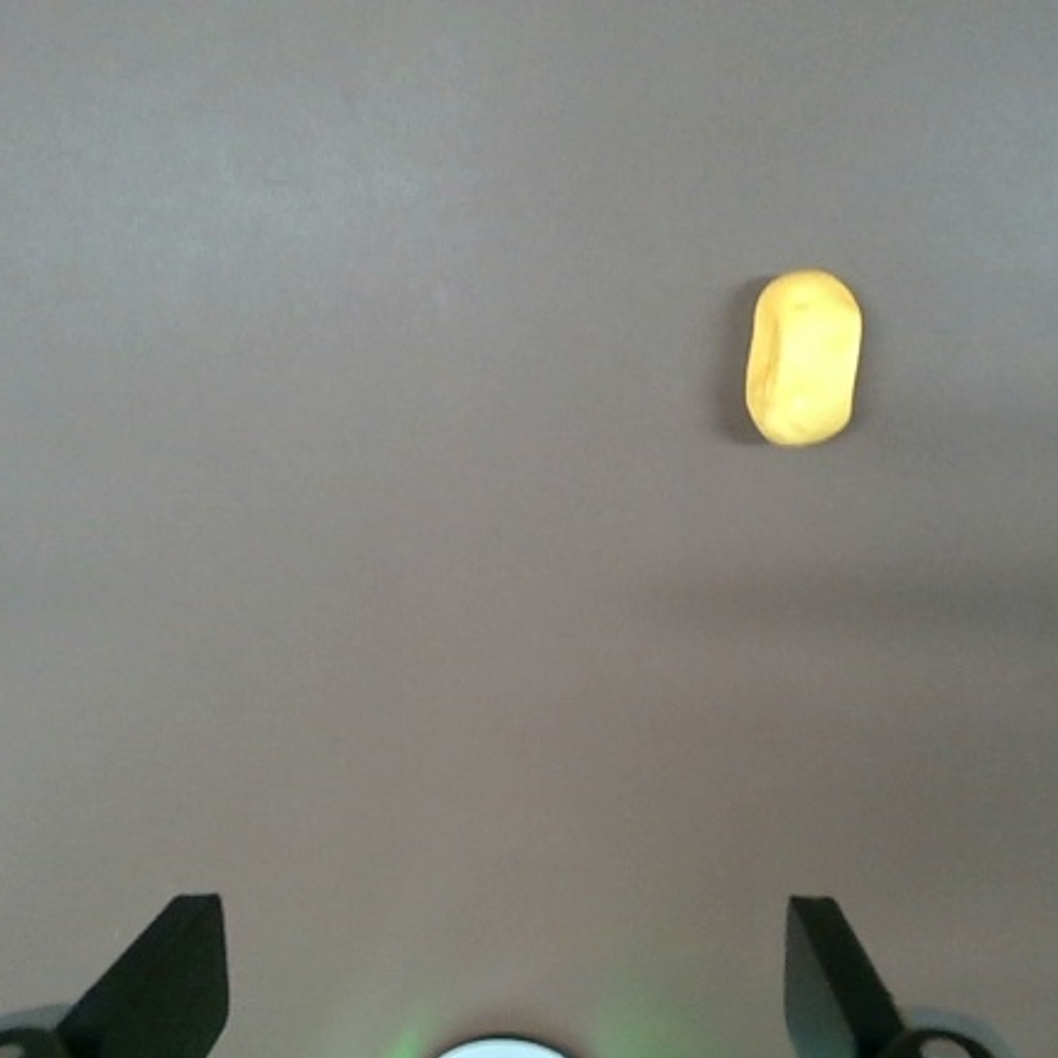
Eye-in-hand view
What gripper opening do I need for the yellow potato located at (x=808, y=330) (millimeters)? around 56 mm
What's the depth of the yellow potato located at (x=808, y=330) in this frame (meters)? around 0.489 m
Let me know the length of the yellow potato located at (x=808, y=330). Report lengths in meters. around 0.091 m
